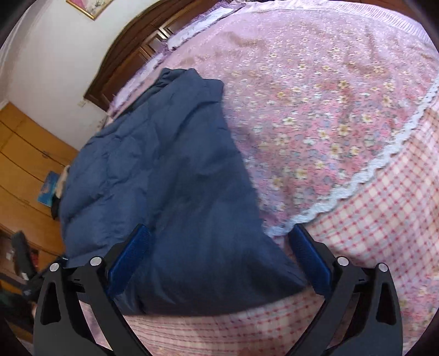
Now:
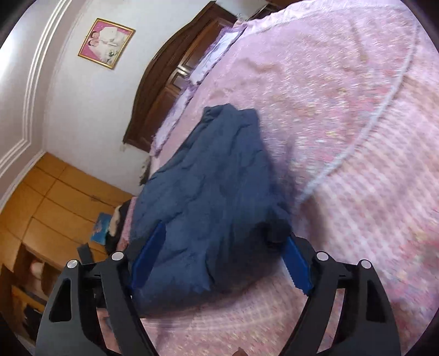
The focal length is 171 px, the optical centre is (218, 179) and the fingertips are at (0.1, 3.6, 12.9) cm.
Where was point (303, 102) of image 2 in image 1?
[285, 83]
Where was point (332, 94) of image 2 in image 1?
[328, 86]
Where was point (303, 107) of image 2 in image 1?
[285, 90]
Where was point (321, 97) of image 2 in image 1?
[312, 85]
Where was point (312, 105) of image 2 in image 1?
[298, 90]
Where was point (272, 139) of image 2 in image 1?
[231, 118]
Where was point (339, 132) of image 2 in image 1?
[331, 134]
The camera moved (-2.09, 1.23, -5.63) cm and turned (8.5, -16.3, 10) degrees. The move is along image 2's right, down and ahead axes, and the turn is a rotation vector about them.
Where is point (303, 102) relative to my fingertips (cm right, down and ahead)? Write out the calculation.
In image 1: (285, 83)
Lens distortion: too large to triangulate
Depth ≈ 20.4 cm
Right of the camera ≈ 12.1 cm
Down from the camera ≈ -11.2 cm
Offset = (right, down, depth) − fingertips = (12.1, -11.2, 20.4) − (0.1, 3.6, 12.9) = (12.0, -14.8, 7.5) cm
Between the fingers? no
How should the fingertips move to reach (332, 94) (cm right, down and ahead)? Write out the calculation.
In image 1: (328, 86)
Lens distortion: too large to triangulate
Depth ≈ 15.9 cm
Right of the camera ≈ 14.4 cm
Down from the camera ≈ -10.8 cm
Offset = (right, down, depth) − fingertips = (14.4, -10.8, 15.9) − (0.1, 3.6, 12.9) = (14.3, -14.4, 3.0) cm
Between the fingers? no
